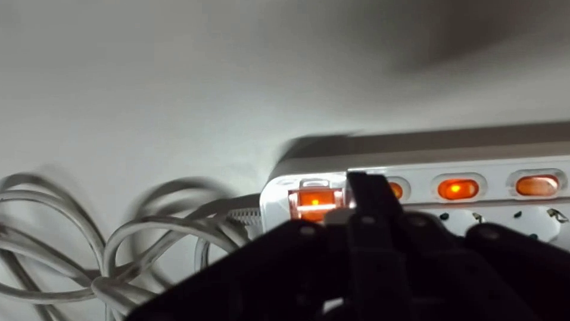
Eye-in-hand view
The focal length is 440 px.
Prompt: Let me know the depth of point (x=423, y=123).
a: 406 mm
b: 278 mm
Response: b

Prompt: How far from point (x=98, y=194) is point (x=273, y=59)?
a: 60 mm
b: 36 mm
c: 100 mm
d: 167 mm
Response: d

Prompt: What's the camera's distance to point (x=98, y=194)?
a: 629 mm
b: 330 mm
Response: b

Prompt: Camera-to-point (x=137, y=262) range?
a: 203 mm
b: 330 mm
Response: b

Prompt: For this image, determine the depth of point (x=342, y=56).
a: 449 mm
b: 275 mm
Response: b

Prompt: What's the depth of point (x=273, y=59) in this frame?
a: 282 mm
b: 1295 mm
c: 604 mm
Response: a

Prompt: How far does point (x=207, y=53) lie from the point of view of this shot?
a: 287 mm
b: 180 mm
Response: a

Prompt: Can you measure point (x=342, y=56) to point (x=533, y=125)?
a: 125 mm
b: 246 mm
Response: a

